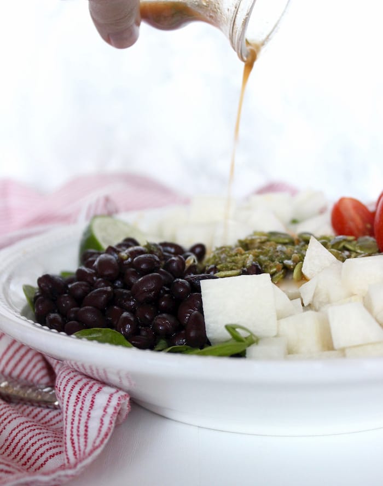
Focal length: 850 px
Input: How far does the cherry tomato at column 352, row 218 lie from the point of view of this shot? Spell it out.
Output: Thirty-six centimetres.
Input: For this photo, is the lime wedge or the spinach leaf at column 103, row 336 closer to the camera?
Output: The spinach leaf.
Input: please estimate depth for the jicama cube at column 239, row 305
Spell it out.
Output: Twenty-six centimetres.
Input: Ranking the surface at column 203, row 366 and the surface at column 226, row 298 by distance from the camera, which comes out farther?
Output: The surface at column 226, row 298.
